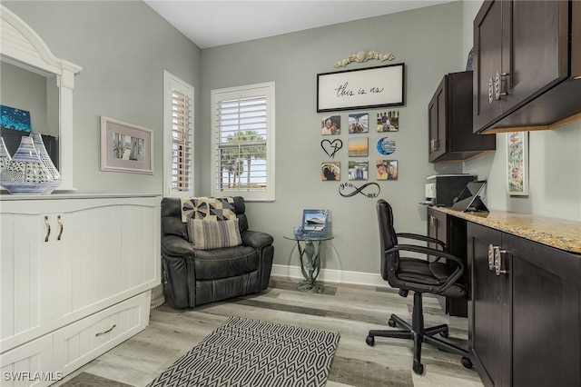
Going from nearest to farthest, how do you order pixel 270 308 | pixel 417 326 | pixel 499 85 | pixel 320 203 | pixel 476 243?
pixel 499 85 < pixel 476 243 < pixel 417 326 < pixel 270 308 < pixel 320 203

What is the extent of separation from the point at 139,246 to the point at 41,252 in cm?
66

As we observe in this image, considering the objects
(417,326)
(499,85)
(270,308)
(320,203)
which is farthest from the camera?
(320,203)

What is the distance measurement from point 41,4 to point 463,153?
11.6ft

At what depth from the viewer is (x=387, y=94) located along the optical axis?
10.1 feet

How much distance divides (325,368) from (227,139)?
9.81 feet

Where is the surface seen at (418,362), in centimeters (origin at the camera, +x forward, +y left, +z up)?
(163, -78, -102)

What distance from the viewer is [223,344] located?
1904mm

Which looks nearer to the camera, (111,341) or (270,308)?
(111,341)

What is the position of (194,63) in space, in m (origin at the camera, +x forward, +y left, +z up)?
(3.70, 1.32, 1.79)

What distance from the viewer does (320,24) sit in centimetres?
325

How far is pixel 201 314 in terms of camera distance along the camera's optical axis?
2.38 metres

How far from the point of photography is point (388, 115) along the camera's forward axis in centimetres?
308

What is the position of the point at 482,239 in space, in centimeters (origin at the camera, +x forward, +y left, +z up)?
(136, -97, -23)

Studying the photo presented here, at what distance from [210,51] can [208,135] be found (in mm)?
1193

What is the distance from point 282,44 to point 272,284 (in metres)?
3.02

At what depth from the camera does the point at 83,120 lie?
2250 millimetres

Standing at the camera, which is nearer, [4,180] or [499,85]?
[499,85]

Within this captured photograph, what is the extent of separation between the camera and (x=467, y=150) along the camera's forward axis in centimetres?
214

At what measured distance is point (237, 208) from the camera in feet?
11.1

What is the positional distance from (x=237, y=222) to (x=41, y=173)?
182 centimetres

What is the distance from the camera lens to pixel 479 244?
1.43 meters
